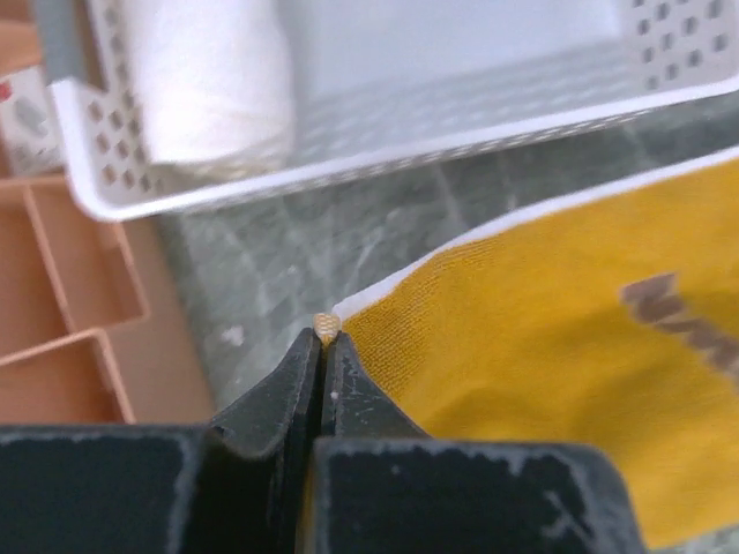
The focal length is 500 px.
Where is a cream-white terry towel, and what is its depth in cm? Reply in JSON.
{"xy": [209, 52], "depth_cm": 22.9}
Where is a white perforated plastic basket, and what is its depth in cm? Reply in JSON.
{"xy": [441, 80], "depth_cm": 28.2}
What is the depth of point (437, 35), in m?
0.280
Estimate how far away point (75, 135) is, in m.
0.218
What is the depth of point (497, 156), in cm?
28.6
